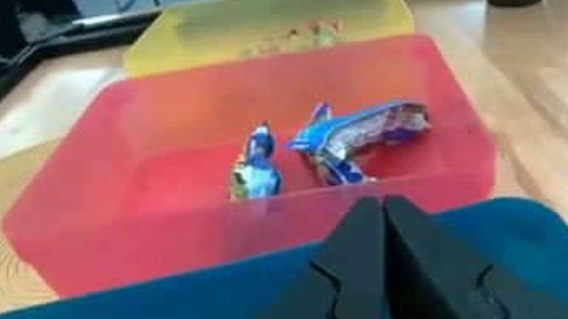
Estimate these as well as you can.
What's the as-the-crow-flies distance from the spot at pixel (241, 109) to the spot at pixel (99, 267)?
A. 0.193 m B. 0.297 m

A

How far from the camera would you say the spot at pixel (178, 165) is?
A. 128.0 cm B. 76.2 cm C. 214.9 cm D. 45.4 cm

D

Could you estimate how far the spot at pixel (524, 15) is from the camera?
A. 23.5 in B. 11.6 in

A

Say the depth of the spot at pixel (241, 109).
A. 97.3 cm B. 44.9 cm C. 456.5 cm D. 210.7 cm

B

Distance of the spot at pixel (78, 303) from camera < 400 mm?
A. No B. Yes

B

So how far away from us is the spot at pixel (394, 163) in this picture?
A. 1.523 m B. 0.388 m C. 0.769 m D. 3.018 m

B

